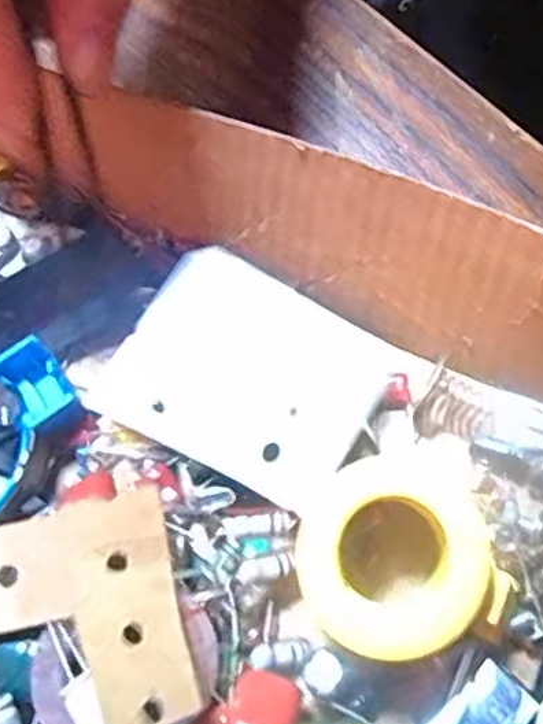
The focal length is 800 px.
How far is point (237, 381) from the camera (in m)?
0.166
